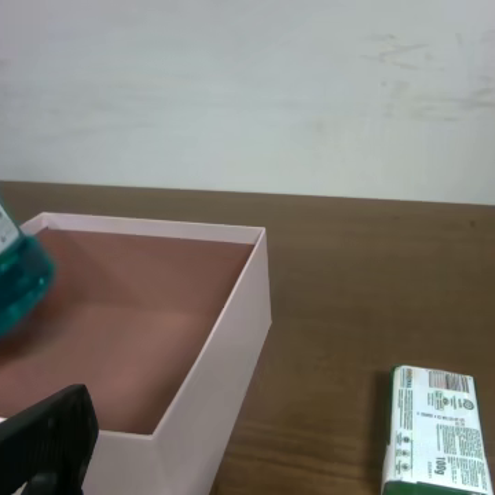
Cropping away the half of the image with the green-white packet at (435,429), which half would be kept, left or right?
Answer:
Left
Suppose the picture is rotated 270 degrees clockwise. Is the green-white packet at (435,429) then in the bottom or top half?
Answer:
Top
